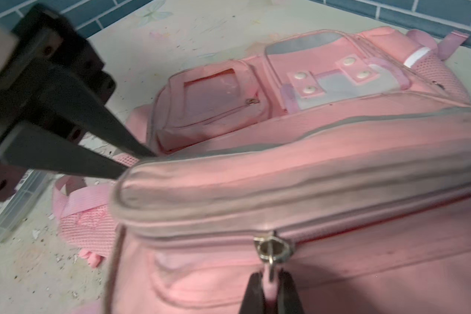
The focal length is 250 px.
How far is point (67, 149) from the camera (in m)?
0.13
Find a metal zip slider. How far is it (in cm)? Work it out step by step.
Location: (274, 250)
Edges: (261, 260), (293, 246)
Span in pixels = √((293 − 261)² + (260 − 246)²) = 35 px
True span ≈ 1.4 cm
Depth = focal length × true span / span in pixels = 250 × 1.4 / 35 = 10.0 cm
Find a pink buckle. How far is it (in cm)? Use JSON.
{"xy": [351, 65], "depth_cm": 29.2}
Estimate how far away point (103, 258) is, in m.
0.28
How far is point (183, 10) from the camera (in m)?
0.61
